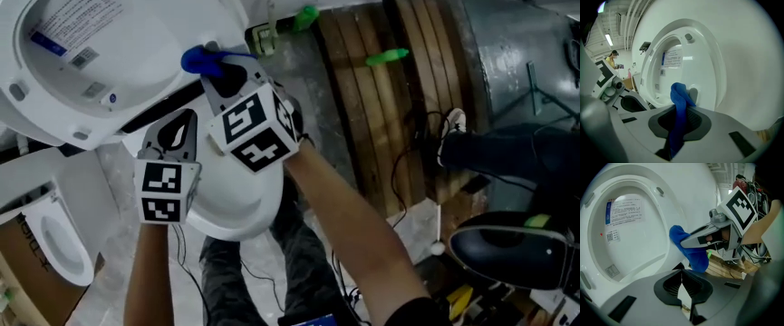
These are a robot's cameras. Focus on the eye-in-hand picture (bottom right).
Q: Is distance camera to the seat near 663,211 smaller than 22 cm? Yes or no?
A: yes
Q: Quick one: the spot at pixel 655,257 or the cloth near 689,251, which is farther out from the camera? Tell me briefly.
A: That would be the spot at pixel 655,257.
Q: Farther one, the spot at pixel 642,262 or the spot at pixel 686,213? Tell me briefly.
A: That's the spot at pixel 686,213.
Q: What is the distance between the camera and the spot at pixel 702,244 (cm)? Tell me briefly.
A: The camera is 10.1 cm from the spot at pixel 702,244.
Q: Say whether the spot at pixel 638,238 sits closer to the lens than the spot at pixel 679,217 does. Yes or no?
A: yes
